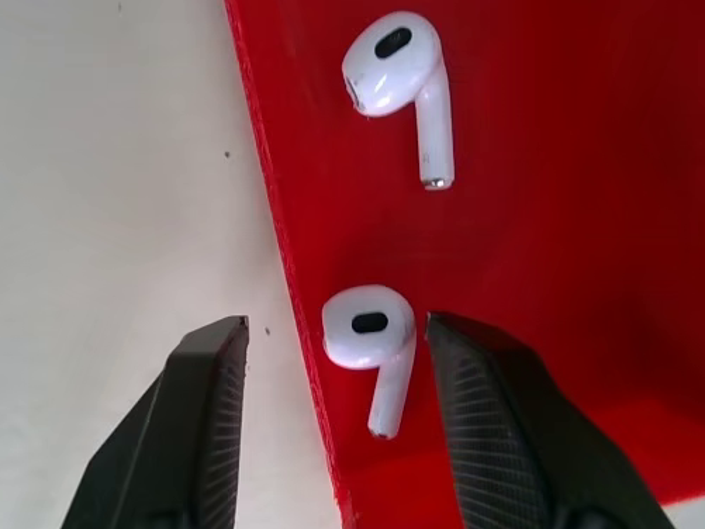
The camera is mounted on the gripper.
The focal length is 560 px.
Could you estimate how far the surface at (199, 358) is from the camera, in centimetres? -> ~7.4 centimetres.
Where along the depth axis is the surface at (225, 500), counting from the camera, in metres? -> ~0.071 metres.
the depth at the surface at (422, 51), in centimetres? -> ~11.3 centimetres.
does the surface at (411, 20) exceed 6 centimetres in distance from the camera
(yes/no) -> Yes.
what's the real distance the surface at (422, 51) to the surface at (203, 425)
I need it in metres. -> ~0.085 metres.
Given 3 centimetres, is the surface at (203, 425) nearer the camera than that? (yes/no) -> No.
